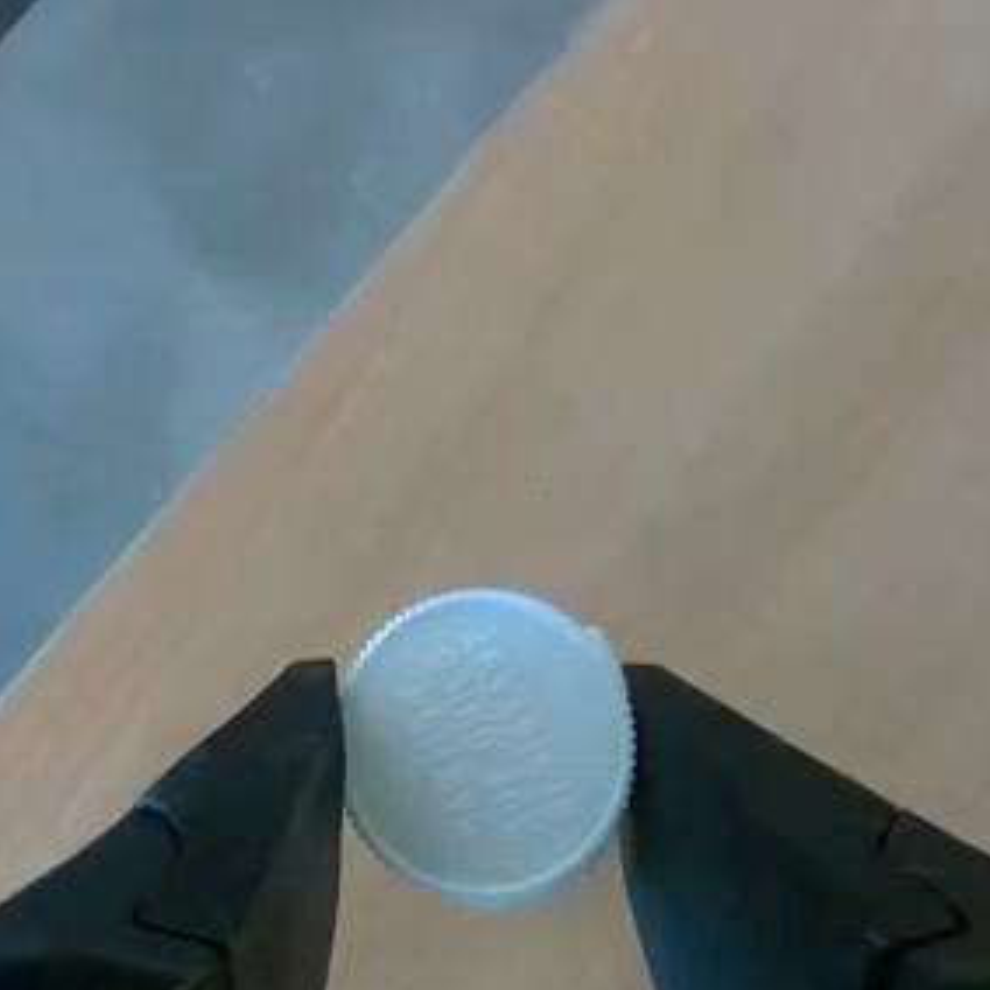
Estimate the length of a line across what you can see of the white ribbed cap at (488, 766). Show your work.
Actual span ≈ 2.6 cm
Opposite edges: (488, 589), (488, 904)
Span in the image = 904 - 589 = 315 px
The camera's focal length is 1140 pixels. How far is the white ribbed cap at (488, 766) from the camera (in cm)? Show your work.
Distance from the camera = focal length * actual span / span in the image = 1140 * 2.6 / 315 = 9.4 cm
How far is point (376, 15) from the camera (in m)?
1.356
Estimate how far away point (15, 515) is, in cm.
125.9
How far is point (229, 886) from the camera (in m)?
0.064
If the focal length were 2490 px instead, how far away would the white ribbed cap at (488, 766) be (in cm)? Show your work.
Distance from the camera = focal length * actual span / span in the image = 2490 * 2.6 / 315 = 20.6 cm
